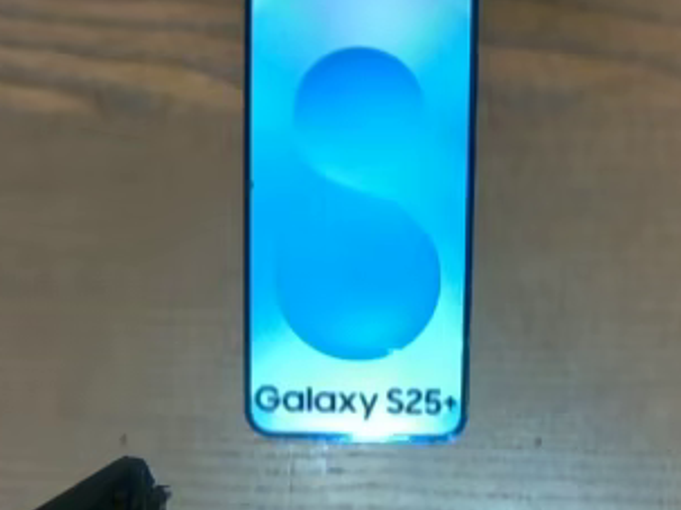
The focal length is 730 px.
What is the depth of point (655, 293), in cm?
25.5
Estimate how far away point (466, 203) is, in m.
0.24
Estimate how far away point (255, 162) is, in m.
0.24
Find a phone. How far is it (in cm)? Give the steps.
Location: (360, 50)
Endpoints: (246, 199), (470, 199)
Apparent size = 470 − 246 = 224 px
True size ≈ 7.4 cm
Depth = focal length × true size / apparent size = 730 × 7.4 / 224 = 24.1 cm
